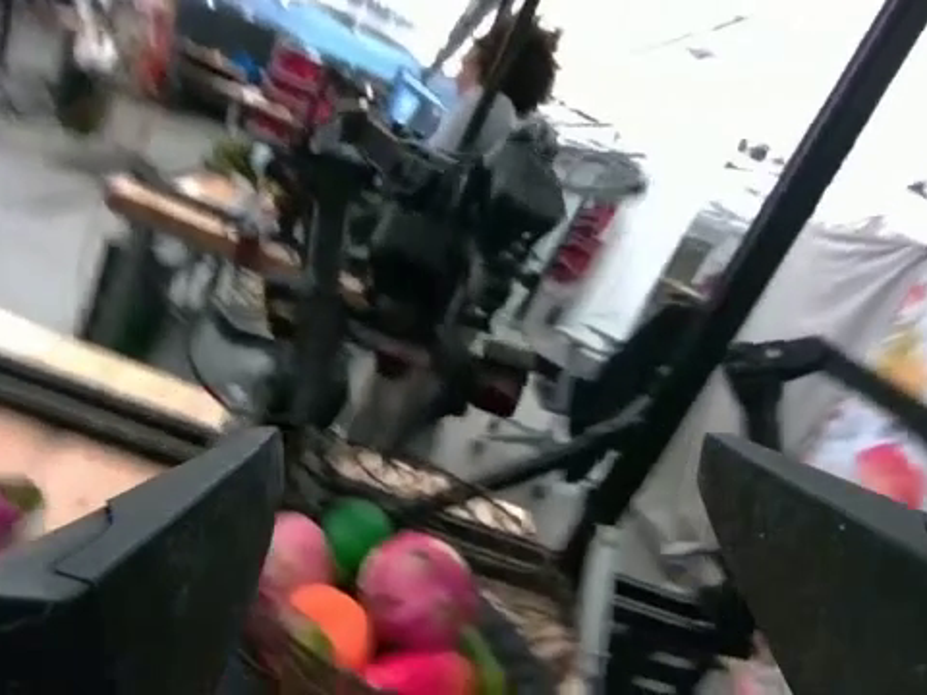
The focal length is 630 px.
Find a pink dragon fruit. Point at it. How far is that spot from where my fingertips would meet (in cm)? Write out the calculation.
Where the fingertips would meet: at (506, 461), depth ≈ 11.0 cm
Pink dragon fruit: at (416, 580), depth ≈ 46.6 cm
Forward = object depth - fingertip depth = 46.6 - 11.0 = 35.6 cm
Right of the fingertips ≈ -3.4 cm
Down from the fingertips ≈ 15.1 cm
Distance = sqrt(forward^2 + right^2 + down^2) = sqrt(35.6^2 + (-3.4)^2 + 15.1^2) = 38.8 cm
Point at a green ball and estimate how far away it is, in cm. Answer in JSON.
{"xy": [356, 524], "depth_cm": 54.9}
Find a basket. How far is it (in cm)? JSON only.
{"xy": [485, 528], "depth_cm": 72.0}
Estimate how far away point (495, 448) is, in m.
3.247
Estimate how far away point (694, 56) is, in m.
4.229
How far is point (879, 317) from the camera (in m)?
2.484
